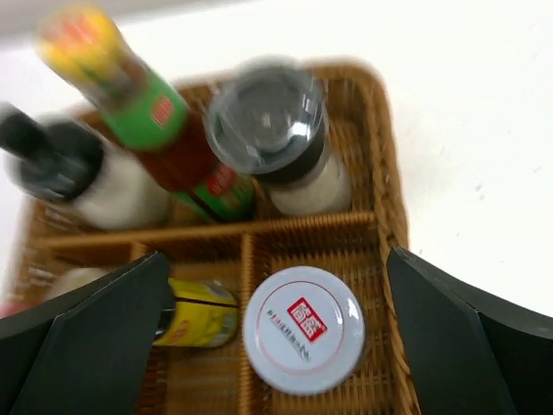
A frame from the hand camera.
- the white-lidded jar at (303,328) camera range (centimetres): 19.2
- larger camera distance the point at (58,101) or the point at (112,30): point at (58,101)
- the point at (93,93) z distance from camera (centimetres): 17.7
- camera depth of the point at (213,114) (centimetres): 20.5
